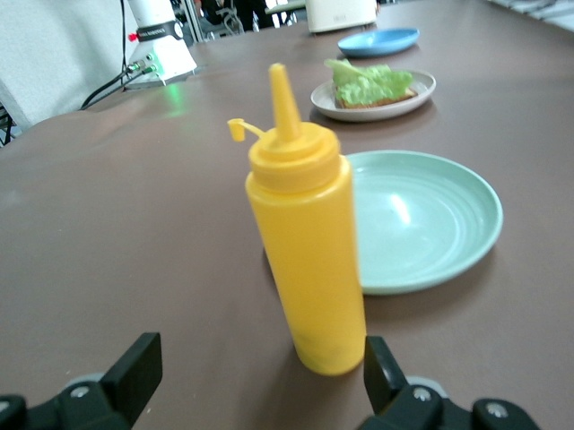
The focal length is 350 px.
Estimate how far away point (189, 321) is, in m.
0.28
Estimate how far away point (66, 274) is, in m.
0.36
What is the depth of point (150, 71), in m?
1.03
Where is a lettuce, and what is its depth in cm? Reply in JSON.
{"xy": [361, 85], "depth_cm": 53.7}
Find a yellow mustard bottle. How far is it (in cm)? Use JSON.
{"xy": [298, 184], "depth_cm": 13.4}
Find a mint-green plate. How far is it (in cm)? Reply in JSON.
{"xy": [429, 215], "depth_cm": 31.3}
